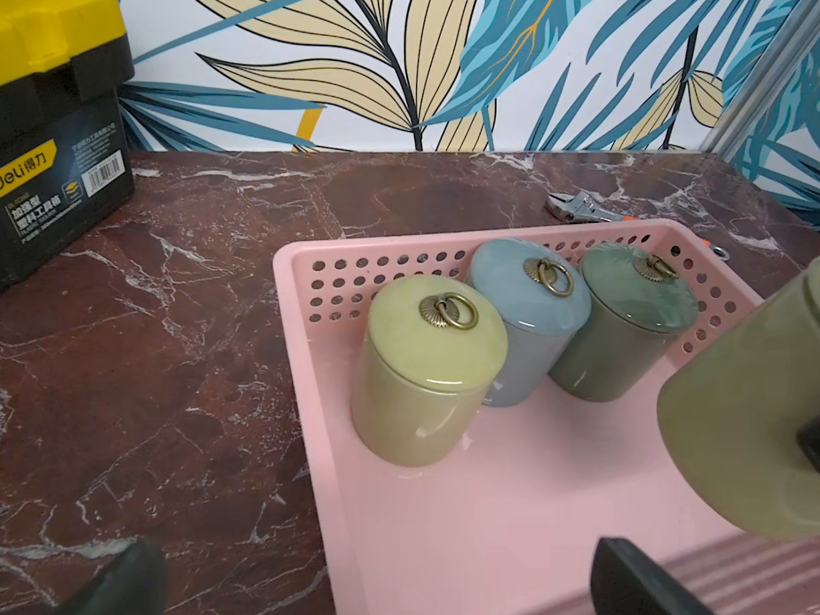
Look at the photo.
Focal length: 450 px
### Which side would I find the yellow-green tea canister at (764, 392) on relative to my fingers, left or right?
right

### how far ahead along the gripper direction is the yellow-green tea canister at (764, 392)
7.2 centimeters

